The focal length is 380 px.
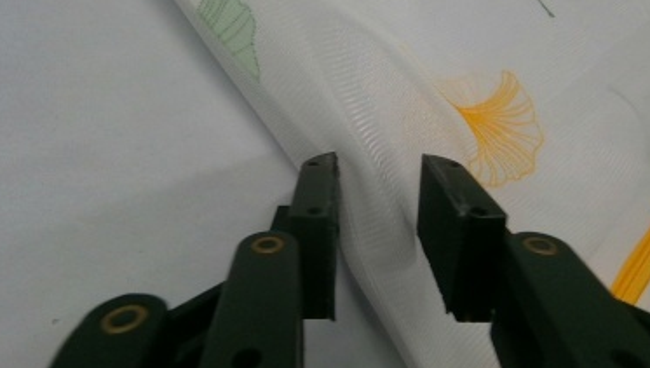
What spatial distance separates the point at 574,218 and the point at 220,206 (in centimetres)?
12.4

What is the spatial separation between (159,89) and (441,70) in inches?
3.58

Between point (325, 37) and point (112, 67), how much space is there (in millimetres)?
61

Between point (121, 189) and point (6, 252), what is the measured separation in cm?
2.8

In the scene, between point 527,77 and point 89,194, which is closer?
point 89,194

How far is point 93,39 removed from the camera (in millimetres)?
110

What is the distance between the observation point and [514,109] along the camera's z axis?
150mm

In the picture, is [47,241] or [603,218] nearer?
[47,241]

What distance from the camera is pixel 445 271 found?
0.079 m

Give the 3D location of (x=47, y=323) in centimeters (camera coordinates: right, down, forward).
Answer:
(-6.5, 3.3, 9.2)

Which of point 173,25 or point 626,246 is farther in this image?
point 626,246

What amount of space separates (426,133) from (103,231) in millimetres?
94

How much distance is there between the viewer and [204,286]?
102mm

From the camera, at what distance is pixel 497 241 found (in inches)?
2.80

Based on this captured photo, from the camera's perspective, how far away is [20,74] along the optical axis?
103 millimetres

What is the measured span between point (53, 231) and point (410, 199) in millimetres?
92

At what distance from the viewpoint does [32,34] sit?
10.6cm

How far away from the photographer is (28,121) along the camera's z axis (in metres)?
0.101

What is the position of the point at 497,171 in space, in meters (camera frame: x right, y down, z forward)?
(0.058, -0.004, 0.125)

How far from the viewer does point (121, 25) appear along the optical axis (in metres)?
0.113

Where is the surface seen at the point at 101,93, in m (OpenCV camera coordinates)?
(-0.062, -0.025, 0.107)
